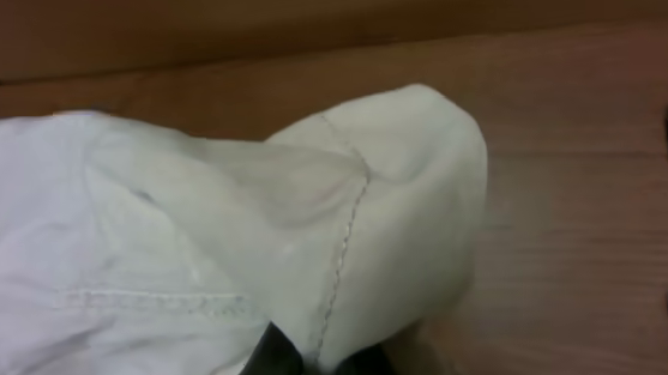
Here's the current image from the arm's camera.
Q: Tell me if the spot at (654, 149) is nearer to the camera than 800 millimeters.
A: yes
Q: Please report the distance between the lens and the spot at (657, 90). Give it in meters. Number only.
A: 0.44
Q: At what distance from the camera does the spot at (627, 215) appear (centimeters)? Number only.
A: 41
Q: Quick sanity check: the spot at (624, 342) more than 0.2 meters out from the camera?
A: yes
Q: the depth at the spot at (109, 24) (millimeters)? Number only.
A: 559
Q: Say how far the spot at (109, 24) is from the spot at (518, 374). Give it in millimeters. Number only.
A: 696
